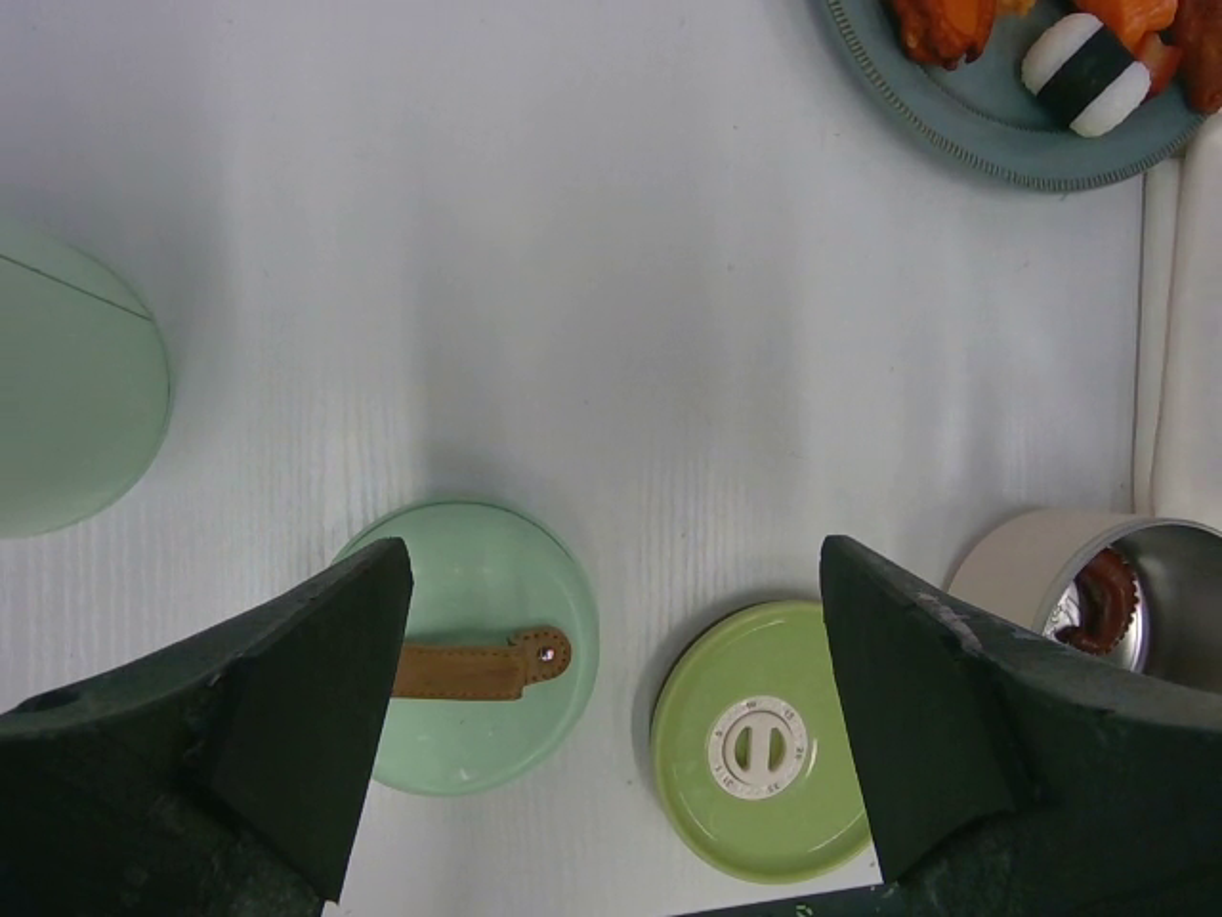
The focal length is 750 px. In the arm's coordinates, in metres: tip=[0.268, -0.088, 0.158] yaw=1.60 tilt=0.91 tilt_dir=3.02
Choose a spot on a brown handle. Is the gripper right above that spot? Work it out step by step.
Brown handle: pixel (434, 673)
Where the gripper would land: (544, 513)
Offset right in the picture ≈ -0.041 m
Offset up in the picture ≈ -0.052 m
Picture right, in the arm's axes = (cos(yaw), sin(yaw)) = (cos(1.60), sin(1.60)) = (-0.029, 1.000)
Picture up, in the arm's axes = (-sin(yaw), cos(yaw)) = (-1.000, -0.029)
Move = offset right × picture right + offset up × picture up = -0.041 × (-0.029, 1.000) + (-0.052) × (-1.000, -0.029) = (0.053, -0.039) m
Target = tip + move = (0.268, -0.088) + (0.053, -0.039) = (0.321, -0.127) m
Distance to move = √(0.053² + (-0.039)²) = 0.066 m
Lined up (within 0.02 m)? 0.066 ≥ 0.02, so no
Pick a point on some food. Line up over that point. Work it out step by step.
Food: pixel (1079, 71)
Where the gripper would land: (544, 513)
Offset right in the picture ≈ 0.209 m
Offset up in the picture ≈ 0.176 m
Picture right, in the arm's axes = (cos(yaw), sin(yaw)) = (cos(1.60), sin(1.60)) = (-0.029, 1.000)
Picture up, in the arm's axes = (-sin(yaw), cos(yaw)) = (-1.000, -0.029)
Move = offset right × picture right + offset up × picture up = 0.209 × (-0.029, 1.000) + 0.176 × (-1.000, -0.029) = (-0.182, 0.204) m
Target = tip + move = (0.268, -0.088) + (-0.182, 0.204) = (0.086, 0.116) m
Distance to move = √((-0.182)² + 0.204²) = 0.273 m
Lined up before the move (within 0.02 m)? 0.273 ≥ 0.02, so no
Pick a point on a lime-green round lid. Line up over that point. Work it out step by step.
Lime-green round lid: pixel (753, 759)
Where the gripper would land: (544, 513)
Offset right in the picture ≈ 0.083 m
Offset up in the picture ≈ -0.099 m
Picture right, in the arm's axes = (cos(yaw), sin(yaw)) = (cos(1.60), sin(1.60)) = (-0.029, 1.000)
Picture up, in the arm's axes = (-sin(yaw), cos(yaw)) = (-1.000, -0.029)
Move = offset right × picture right + offset up × picture up = 0.083 × (-0.029, 1.000) + (-0.099) × (-1.000, -0.029) = (0.097, 0.086) m
Target = tip + move = (0.268, -0.088) + (0.097, 0.086) = (0.365, -0.002) m
Distance to move = √(0.097² + 0.086²) = 0.130 m
Lined up before the move (within 0.02 m)? 0.130 ≥ 0.02, so no
